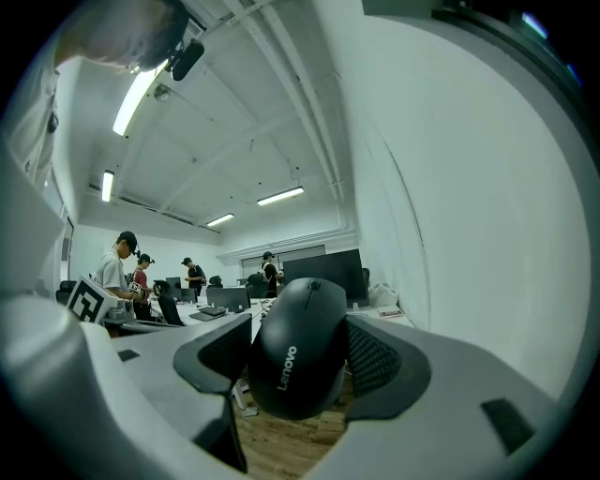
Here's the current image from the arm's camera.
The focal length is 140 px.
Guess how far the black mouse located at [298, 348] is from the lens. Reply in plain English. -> Its depth is about 8 centimetres.
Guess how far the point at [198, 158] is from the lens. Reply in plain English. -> Its depth is about 222 centimetres.
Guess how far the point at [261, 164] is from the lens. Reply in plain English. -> Its depth is about 272 centimetres.
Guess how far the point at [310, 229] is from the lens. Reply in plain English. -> Its depth is about 392 centimetres.
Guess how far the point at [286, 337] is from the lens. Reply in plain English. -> Its depth is about 8 centimetres.
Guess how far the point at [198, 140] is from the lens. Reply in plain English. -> Its depth is about 185 centimetres.
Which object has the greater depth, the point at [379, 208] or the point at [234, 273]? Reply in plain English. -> The point at [234, 273] is further away.
